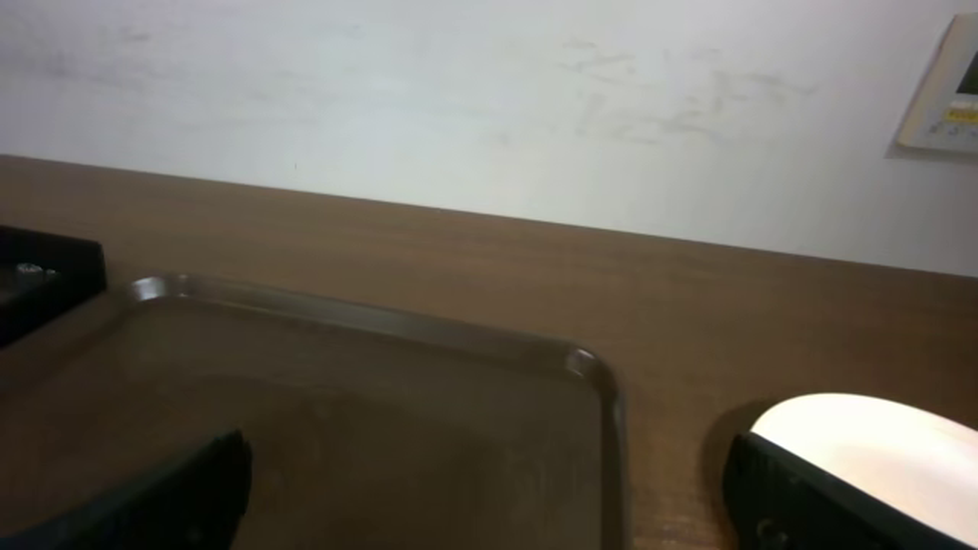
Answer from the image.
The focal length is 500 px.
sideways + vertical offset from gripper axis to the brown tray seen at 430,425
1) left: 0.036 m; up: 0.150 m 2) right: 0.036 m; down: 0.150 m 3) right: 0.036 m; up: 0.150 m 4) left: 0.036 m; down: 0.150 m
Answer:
4
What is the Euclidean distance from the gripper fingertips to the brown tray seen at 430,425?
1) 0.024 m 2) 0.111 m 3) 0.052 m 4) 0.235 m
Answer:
4
